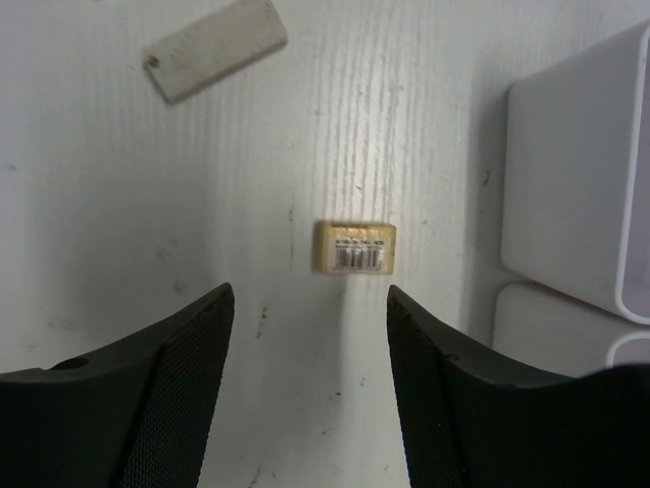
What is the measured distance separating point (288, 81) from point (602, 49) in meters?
0.114

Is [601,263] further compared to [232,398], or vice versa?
[232,398]

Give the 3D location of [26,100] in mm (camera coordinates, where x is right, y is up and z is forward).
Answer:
(-119, 59, 156)

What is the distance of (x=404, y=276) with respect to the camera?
190 mm

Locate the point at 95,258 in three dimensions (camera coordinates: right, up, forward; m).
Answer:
(-0.098, -0.004, 0.169)

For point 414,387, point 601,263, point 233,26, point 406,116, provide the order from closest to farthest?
point 414,387 → point 601,263 → point 233,26 → point 406,116

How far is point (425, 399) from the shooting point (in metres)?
0.091

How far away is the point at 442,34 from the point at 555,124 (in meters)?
0.064

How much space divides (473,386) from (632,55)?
0.396 ft

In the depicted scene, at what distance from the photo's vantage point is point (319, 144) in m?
0.175

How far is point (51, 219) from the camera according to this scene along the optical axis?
164 millimetres

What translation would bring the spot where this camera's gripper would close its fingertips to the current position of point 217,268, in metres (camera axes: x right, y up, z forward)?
(-0.041, 0.008, 0.028)

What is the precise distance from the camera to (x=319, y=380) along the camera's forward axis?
7.56 inches

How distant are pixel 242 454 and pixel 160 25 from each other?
19.5 centimetres

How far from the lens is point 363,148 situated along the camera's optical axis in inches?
7.01

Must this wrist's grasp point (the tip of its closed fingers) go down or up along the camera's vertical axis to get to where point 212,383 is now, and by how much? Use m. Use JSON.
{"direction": "down", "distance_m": 0.024}

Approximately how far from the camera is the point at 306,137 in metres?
0.174

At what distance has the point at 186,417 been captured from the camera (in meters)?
0.099

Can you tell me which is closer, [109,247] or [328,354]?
[109,247]

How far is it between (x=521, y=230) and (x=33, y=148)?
20.9 cm

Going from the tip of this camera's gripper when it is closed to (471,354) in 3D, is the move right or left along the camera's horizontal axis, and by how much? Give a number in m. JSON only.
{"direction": "right", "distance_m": 0.037}

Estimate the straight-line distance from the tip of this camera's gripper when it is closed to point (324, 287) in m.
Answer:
0.036

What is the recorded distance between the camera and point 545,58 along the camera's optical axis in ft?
0.601

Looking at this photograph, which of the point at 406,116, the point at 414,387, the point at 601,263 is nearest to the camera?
the point at 414,387

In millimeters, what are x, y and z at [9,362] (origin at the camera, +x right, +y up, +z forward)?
(-137, -49, 171)

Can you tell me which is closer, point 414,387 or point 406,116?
point 414,387

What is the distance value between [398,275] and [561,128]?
0.293ft
